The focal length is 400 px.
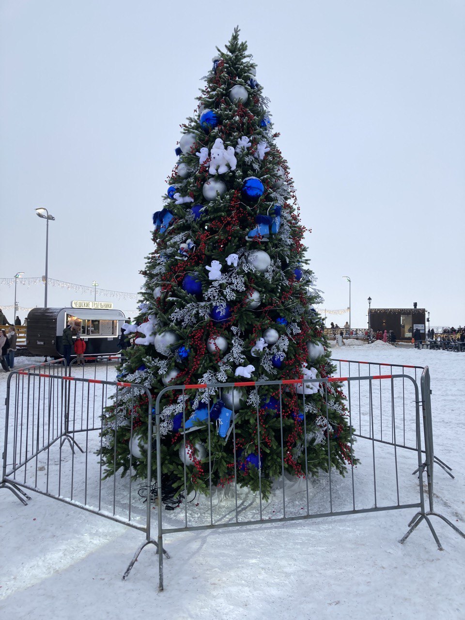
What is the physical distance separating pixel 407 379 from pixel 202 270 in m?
11.0

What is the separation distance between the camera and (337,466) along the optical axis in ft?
14.3

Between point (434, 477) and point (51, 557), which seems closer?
point (51, 557)

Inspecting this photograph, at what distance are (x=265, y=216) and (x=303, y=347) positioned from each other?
58.4 inches

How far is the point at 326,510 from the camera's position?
13.4ft

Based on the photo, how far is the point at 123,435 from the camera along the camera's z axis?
4.32 meters

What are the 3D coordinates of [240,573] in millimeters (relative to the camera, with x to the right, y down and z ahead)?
(64, 1986, 3021)

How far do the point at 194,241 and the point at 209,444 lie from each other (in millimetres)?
2128

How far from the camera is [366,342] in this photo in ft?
117

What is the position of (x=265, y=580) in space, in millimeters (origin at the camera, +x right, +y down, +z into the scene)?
(244, 1985, 2949)

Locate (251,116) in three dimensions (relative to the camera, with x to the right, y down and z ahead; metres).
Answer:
(0.22, -2.22, 4.62)

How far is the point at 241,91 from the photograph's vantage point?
4590 millimetres

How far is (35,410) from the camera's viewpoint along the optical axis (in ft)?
30.6

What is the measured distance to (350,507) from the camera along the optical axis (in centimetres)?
410

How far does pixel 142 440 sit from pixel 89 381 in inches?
31.7

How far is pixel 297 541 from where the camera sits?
351 centimetres

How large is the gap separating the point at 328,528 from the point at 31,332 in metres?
17.8

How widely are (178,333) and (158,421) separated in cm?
119

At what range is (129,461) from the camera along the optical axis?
429 cm

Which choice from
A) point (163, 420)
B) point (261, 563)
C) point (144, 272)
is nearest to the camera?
point (261, 563)

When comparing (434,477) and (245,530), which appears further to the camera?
(434,477)

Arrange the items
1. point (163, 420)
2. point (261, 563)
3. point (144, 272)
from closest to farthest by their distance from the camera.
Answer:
point (261, 563), point (163, 420), point (144, 272)

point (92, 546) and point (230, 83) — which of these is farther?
point (230, 83)
